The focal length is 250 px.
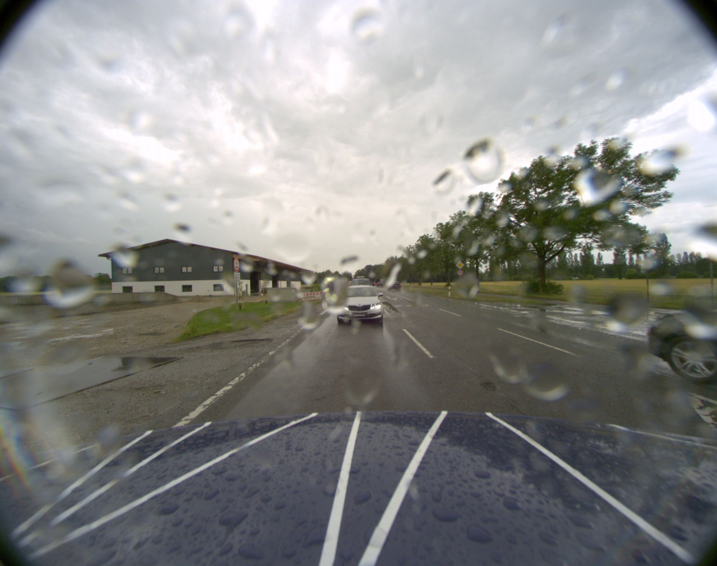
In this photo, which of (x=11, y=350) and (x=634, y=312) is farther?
(x=634, y=312)

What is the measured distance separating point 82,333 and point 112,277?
46.2 metres

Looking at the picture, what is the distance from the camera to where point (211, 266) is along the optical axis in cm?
4614

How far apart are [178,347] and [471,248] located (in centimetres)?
3528

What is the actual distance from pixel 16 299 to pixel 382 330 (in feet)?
164

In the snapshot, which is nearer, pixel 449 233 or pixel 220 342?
pixel 220 342

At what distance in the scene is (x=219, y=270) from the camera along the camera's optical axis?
152 feet

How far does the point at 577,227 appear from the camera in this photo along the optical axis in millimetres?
16916

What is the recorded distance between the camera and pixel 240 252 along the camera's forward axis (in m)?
45.1

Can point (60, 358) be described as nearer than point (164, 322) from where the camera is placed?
Yes

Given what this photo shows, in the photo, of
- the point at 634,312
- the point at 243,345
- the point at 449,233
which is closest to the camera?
the point at 243,345

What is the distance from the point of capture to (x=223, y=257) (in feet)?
152

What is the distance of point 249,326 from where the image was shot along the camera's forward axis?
10783mm

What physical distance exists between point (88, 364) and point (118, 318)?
50.0 ft

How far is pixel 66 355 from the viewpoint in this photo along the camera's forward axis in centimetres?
823

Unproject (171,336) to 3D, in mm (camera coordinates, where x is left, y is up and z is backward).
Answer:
(8219, -2213, -11014)

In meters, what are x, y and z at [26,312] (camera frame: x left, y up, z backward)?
(32.37, -2.55, -24.42)

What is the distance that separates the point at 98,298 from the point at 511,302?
151 ft

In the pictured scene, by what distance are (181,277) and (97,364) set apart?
47154 mm

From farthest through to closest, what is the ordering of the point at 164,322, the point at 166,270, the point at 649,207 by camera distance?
1. the point at 166,270
2. the point at 649,207
3. the point at 164,322

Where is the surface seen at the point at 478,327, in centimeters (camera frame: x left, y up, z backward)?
(-403, -142, -857)

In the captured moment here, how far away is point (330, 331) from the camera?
879cm

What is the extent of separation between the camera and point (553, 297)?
20754 millimetres
